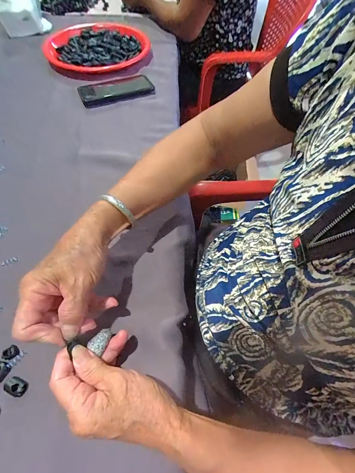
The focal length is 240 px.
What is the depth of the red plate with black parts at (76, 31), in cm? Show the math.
Endpoints: (43, 55), (150, 42)
Actual size ≈ 27.1 cm
Size in pixels = √((150 − 43)² + (55 − 42)²) = 108 px
Depth = focal length × actual size / size in pixels = 240 × 27.1 / 108 = 60.2 cm
